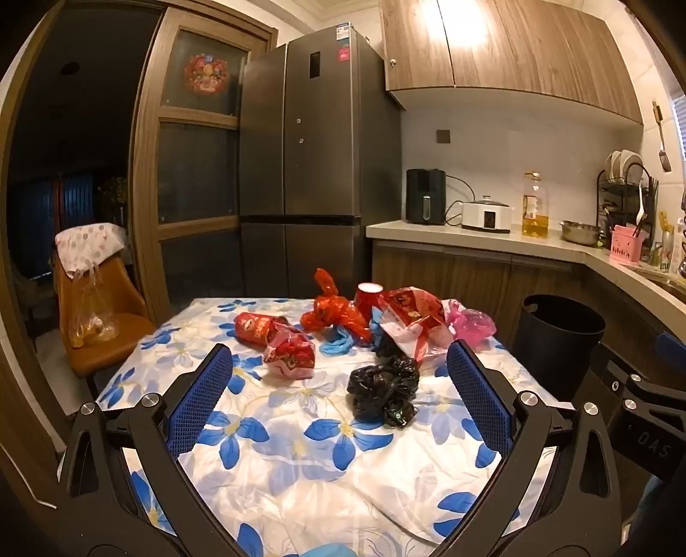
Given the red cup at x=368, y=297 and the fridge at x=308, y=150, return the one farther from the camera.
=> fridge
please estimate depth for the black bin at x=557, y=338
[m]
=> 0.345
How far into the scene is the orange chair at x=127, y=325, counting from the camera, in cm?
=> 83.8
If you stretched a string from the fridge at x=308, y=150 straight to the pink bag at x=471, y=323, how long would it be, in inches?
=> 37.8
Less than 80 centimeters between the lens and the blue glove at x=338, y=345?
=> Yes
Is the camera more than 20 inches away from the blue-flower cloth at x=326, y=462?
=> No
